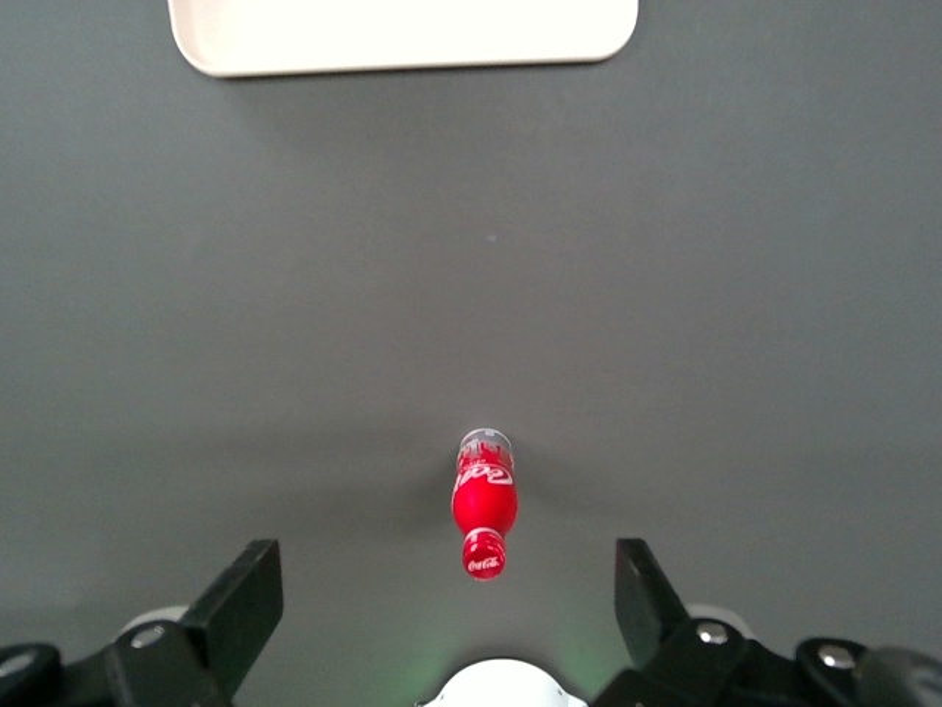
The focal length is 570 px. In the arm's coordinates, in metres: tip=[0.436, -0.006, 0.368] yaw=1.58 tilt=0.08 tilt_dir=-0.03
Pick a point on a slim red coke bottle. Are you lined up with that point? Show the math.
Slim red coke bottle: pixel (486, 492)
Spot straight below the gripper: (470, 326)
Offset right in the image ≈ 0.012 m
Offset up in the image ≈ -0.109 m
Image right, in the arm's axes = (cos(yaw), sin(yaw)) = (cos(1.58), sin(1.58)) = (-0.009, 1.000)
Image up, in the arm's axes = (-sin(yaw), cos(yaw)) = (-1.000, -0.009)
Move = offset right × image right + offset up × image up = 0.012 × (-0.009, 1.000) + (-0.109) × (-1.000, -0.009) = (0.109, 0.013) m
Goal = tip + move = (0.436, -0.006) + (0.109, 0.013) = (0.545, 0.007) m
Distance to move = √(0.109² + 0.013²) = 0.110 m
Lined up (within 0.02 m)? 0.110 ≥ 0.02, so no
